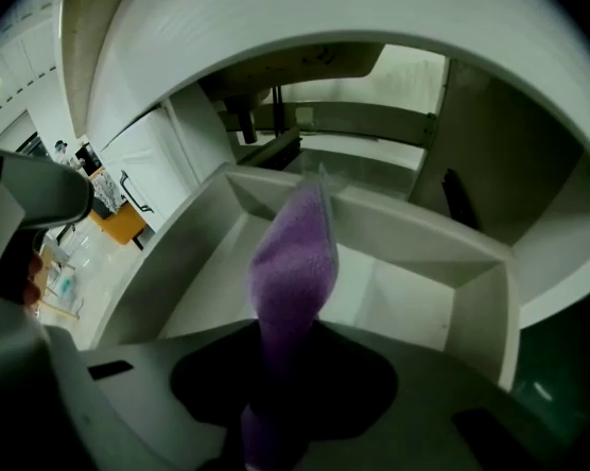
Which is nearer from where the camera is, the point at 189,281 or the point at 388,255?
the point at 388,255

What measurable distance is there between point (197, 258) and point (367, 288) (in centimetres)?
15.2

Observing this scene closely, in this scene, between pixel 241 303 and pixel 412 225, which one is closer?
pixel 412 225

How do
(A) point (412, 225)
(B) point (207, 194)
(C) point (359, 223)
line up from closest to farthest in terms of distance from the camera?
(A) point (412, 225) → (C) point (359, 223) → (B) point (207, 194)

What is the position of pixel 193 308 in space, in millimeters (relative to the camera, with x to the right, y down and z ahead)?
(-94, 68, 126)

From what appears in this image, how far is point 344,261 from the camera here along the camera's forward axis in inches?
5.05

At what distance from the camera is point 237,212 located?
16.7 centimetres

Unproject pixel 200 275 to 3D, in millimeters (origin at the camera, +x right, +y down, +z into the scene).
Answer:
(-95, 40, 143)

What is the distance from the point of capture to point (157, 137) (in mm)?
95

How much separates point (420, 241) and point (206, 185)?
167mm

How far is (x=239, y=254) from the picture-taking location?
150 millimetres

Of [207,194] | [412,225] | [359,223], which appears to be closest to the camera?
[412,225]

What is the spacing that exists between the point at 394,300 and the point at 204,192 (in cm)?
17.6

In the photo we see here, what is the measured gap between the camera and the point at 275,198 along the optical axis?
0.432 ft

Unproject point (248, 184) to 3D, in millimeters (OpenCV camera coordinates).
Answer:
(-40, -45, 131)

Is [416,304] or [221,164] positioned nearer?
[416,304]

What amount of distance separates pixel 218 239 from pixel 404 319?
0.18 m

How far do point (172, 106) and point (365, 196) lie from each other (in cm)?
15.3

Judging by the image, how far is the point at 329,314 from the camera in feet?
0.36

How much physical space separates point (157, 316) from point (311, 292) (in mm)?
144

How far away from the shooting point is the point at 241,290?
13.0 centimetres

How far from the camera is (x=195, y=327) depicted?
0.382 ft

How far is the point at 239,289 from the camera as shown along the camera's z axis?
13.1cm
